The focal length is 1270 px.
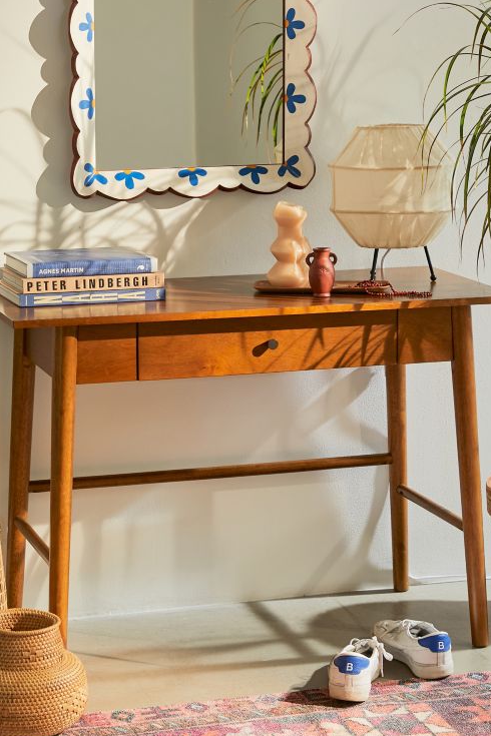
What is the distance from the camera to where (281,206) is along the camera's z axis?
122 inches

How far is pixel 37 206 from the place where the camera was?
321 centimetres

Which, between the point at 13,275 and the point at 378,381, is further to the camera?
the point at 378,381

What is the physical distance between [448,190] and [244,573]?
1177mm

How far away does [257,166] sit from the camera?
132 inches

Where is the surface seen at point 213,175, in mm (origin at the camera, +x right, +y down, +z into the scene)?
(-83, -504, 3330)

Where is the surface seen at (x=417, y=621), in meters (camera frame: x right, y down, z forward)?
(0.42, 0.62, 3.15)

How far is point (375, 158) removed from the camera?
315 cm

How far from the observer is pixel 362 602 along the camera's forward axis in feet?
11.5

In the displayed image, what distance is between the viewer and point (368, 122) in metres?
3.45

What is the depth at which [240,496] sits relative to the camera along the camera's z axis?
3.50 metres

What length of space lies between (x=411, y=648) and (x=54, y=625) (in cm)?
84

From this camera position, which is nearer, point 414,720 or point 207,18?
point 414,720

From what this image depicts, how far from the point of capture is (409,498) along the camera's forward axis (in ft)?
11.4

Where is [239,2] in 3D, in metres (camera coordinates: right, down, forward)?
(-0.01, -0.95, 3.29)

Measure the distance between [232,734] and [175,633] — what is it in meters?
0.66

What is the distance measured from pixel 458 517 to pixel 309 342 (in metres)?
0.64

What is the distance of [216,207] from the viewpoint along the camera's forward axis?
3.37 m

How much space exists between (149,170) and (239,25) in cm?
45

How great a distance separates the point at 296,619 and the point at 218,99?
4.53 feet
